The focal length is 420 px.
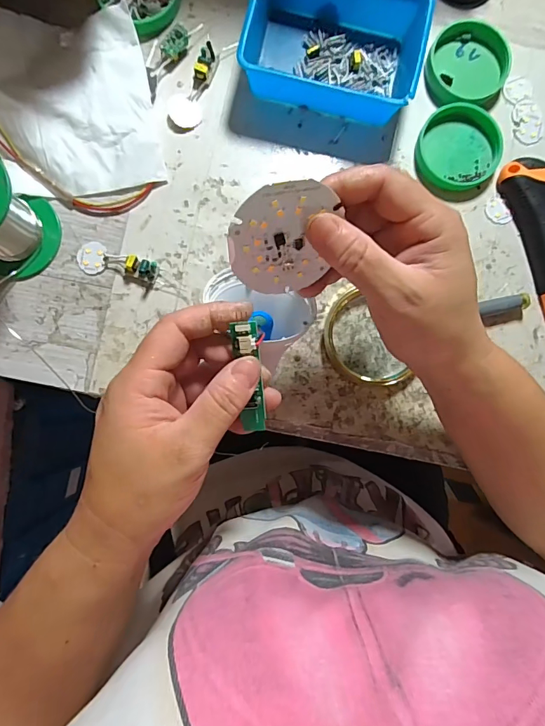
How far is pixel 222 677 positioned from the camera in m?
0.17

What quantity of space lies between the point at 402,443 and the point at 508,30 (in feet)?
1.16

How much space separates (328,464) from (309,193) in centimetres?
31.8

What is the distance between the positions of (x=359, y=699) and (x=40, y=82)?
42.6 centimetres

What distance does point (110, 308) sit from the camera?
0.32 metres

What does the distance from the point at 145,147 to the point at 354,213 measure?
19.1cm

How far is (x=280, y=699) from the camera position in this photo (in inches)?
6.49

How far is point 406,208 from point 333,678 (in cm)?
21.0

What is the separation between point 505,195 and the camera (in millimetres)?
335

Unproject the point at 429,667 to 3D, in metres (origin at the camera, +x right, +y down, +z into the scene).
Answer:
(0.066, 0.127, 0.175)

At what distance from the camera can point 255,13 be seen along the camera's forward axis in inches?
11.91

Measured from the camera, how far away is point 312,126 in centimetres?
33.3

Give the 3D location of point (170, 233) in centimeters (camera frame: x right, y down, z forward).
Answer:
(-7.9, -10.0, 32.4)

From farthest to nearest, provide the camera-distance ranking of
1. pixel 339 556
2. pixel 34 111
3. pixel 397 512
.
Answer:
pixel 397 512 → pixel 34 111 → pixel 339 556

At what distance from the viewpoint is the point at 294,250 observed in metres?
0.21

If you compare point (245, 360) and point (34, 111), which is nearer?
point (245, 360)

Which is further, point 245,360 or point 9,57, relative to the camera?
point 9,57

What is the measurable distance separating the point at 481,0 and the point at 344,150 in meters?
0.17

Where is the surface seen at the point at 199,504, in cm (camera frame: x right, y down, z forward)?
(-7.4, 14.3, 42.2)

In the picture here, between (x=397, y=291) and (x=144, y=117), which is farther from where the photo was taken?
(x=144, y=117)

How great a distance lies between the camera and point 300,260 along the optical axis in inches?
8.61

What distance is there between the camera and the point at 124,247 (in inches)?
12.65

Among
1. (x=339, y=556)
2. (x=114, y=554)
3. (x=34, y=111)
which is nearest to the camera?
(x=114, y=554)
